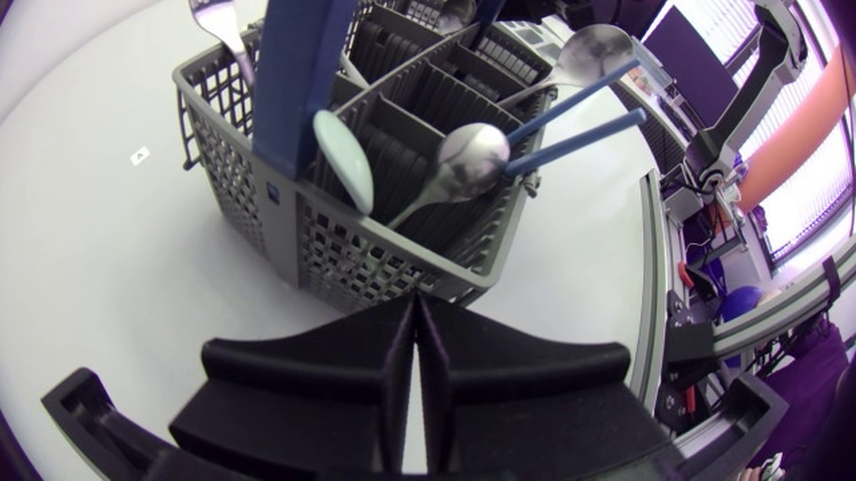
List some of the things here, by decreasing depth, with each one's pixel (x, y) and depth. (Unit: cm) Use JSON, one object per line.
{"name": "metal spoon", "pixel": [454, 16], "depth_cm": 21.0}
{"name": "metal spoon", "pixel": [594, 51], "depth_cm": 15.0}
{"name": "metal spoon", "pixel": [474, 156], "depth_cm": 11.6}

